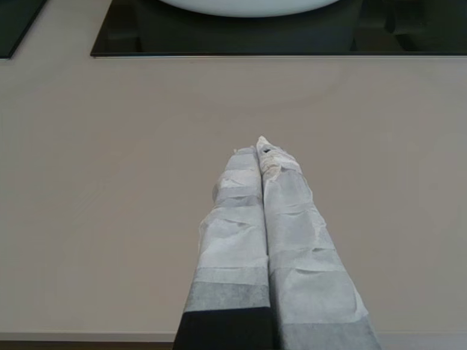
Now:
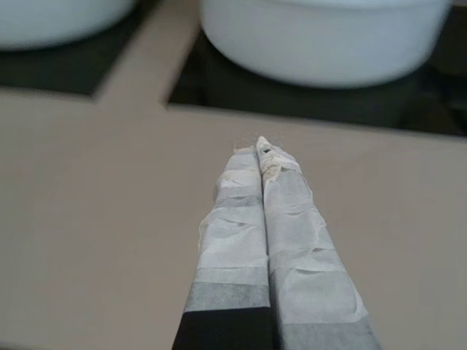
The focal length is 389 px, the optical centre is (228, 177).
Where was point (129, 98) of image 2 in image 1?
[54, 54]
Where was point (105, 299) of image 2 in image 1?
[45, 267]
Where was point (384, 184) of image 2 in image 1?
[341, 106]
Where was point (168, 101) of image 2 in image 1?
[99, 51]
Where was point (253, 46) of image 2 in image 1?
out of view
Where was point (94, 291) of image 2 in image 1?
[31, 261]
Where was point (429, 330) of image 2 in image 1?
[406, 244]
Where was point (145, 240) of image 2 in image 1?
[86, 198]
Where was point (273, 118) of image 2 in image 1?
[216, 56]
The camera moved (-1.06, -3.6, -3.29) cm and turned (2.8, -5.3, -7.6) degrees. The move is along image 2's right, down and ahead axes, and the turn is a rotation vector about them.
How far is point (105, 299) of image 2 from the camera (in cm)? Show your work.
Same point in image 1: (45, 267)
Lens distortion: small
With the camera's turn undone = (45, 267) rotated by (-2.8, 5.3, 7.6) degrees = (74, 261)
Parallax in y = 261 - 299 = -38 px
Pixels from centre = 261 - 177 = 84 px
Depth = (focal length * move down - pixels from centre * move ahead) / parallax = (389 * (-3.6) - 84 * (-3.29)) / (-38) = (-1400.4 - (-276.36)) / (-38) = -1124.04 / (-38) = 29.6 cm
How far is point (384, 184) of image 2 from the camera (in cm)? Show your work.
Same point in image 1: (341, 106)
Lens distortion: small
With the camera's turn undone = (341, 106) rotated by (-2.8, 5.3, 7.6) degrees = (388, 142)
Parallax in y = 142 - 184 = -42 px
Pixels from centre = 142 - 177 = -35 px
Depth = (focal length * move down - pixels from centre * move ahead) / parallax = (389 * (-3.6) - (-35) * (-3.29)) / (-42) = (-1400.4 - 115.15) / (-42) = -1515.55 / (-42) = 36.1 cm
